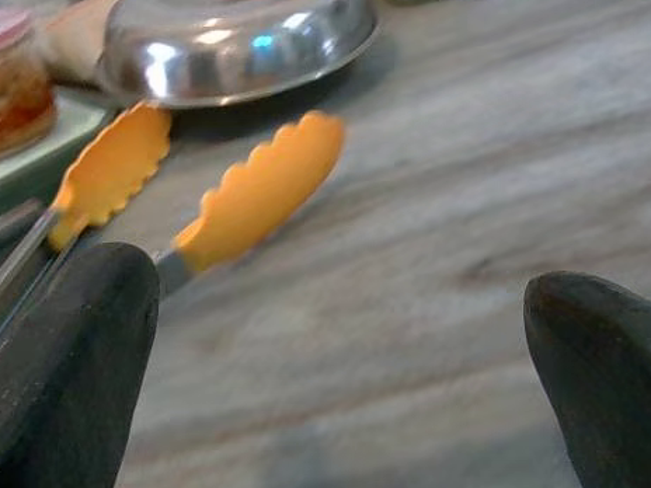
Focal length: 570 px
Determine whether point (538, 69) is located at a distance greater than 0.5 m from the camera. No.
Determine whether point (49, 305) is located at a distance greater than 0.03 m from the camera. Yes.
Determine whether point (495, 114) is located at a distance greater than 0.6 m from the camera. No.
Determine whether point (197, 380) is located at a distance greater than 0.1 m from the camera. Yes.
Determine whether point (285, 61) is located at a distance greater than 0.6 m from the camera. No.
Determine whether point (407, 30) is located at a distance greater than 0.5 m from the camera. No.
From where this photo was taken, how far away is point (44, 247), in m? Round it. 0.24 m.
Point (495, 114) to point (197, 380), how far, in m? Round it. 0.18 m.
